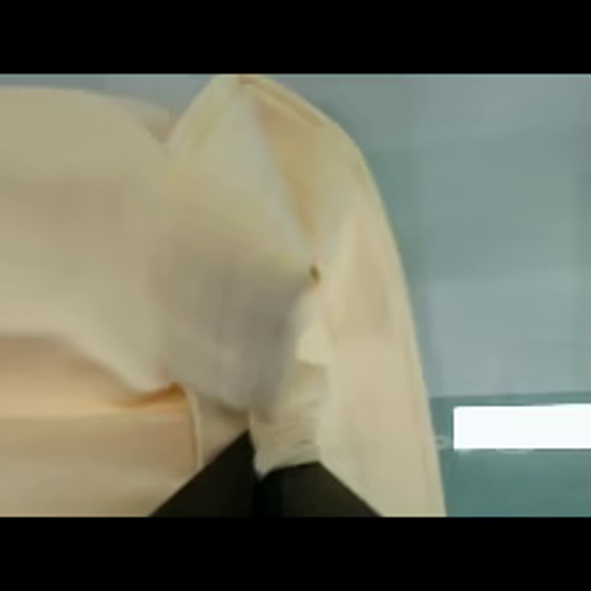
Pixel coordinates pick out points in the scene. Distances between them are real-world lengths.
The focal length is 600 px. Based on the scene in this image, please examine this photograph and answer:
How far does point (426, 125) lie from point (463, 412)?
3.58 inches

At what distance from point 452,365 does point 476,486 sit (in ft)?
0.145

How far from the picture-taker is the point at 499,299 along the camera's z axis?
0.181m

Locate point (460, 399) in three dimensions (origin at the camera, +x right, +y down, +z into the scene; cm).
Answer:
(6.5, 2.3, 19.4)

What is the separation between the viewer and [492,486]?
20.1 cm

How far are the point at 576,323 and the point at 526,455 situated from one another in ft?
0.151

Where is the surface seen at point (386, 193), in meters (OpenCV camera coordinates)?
(0.037, -0.038, 0.172)

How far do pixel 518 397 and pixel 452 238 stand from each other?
5.8 cm

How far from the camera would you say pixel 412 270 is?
181mm

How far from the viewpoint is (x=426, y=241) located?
0.580 feet

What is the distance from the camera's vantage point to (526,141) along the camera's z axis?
0.533 ft

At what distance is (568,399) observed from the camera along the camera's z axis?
0.627 feet

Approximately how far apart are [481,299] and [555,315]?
22 mm

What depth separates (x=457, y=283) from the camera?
0.588ft

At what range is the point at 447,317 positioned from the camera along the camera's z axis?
185mm

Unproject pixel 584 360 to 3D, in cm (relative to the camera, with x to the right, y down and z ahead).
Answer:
(10.1, 1.0, 18.7)

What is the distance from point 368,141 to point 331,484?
0.092m

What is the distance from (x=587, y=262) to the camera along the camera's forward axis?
6.90 inches
